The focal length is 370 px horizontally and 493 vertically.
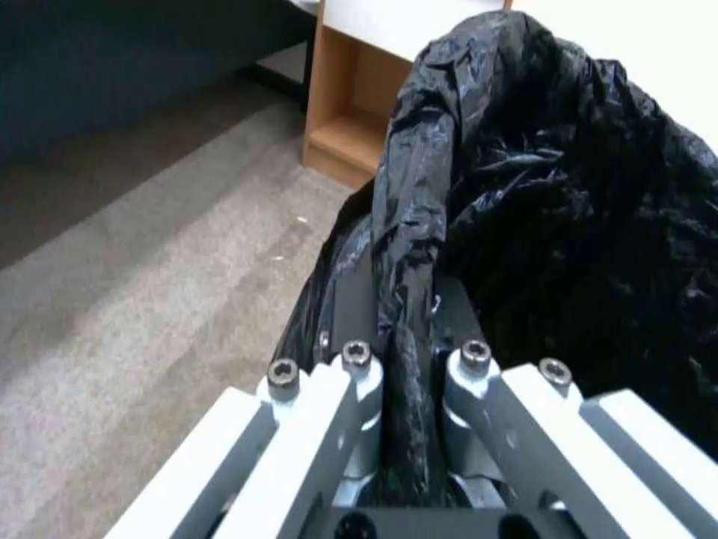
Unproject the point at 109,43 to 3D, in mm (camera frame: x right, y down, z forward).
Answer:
(-337, -231, 497)

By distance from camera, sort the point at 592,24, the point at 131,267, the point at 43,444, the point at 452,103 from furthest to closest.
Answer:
the point at 592,24 > the point at 131,267 > the point at 43,444 > the point at 452,103

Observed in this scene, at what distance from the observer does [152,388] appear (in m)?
0.491

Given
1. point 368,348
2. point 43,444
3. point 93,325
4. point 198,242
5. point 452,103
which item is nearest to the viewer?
point 368,348

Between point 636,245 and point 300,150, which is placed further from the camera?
point 300,150

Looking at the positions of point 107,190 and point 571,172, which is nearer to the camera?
point 571,172

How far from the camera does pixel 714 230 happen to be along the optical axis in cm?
16.8

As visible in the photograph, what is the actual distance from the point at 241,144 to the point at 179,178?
0.699 feet

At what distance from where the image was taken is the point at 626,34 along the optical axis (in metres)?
0.894

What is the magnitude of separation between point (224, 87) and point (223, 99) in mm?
80

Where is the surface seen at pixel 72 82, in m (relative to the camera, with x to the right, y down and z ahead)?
(-0.365, -0.178, 0.467)

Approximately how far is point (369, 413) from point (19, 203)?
2.710ft

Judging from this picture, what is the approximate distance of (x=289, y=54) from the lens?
1285mm

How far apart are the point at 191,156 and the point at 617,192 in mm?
896

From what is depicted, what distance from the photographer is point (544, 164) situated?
0.170m

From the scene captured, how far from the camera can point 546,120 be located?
16.5cm

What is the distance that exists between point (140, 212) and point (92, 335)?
0.824 ft

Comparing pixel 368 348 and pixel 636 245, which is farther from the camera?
pixel 636 245

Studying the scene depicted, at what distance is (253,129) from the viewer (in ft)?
3.461

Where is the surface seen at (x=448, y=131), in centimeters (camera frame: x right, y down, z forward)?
(2.9, -3.3, 11.7)

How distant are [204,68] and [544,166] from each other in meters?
0.676

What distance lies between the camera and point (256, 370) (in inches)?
21.60

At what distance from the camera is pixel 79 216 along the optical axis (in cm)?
66.2
